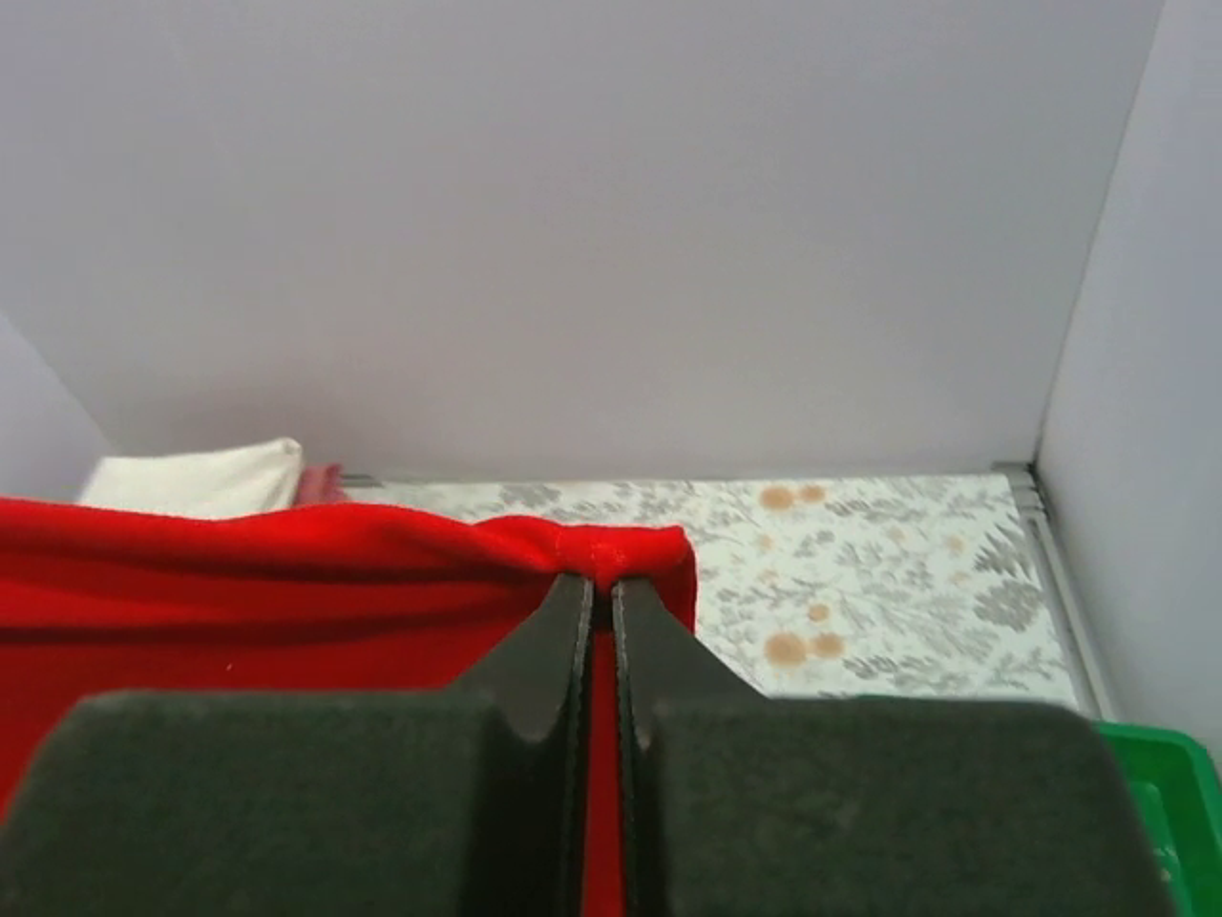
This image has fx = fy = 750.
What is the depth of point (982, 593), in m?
0.73
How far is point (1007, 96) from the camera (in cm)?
59.3
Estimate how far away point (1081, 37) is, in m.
0.56
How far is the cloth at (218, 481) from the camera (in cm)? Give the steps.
Actual size ≈ 26.7 cm
Endpoints: (80, 497), (300, 473)
Size in the image = √((300 − 80)² + (497 − 473)²) = 221 px
Distance = focal length × actual size / size in the image = 750 × 26.7 / 221 = 90.6 cm
